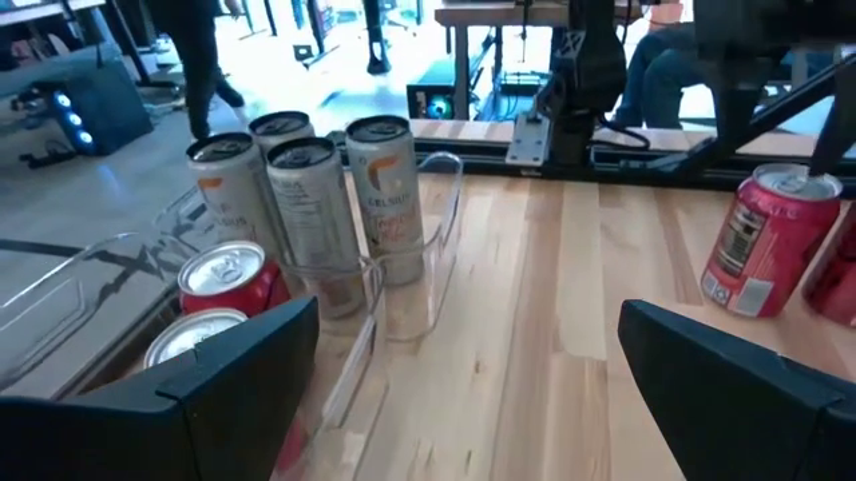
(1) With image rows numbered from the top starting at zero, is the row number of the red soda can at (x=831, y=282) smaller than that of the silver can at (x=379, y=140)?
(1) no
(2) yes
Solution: (1)
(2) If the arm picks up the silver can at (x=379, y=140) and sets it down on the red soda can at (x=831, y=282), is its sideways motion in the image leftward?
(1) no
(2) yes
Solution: (1)
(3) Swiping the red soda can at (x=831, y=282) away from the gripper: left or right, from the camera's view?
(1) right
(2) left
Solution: (1)
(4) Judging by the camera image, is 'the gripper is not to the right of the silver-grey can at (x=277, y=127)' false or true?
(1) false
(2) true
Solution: (1)
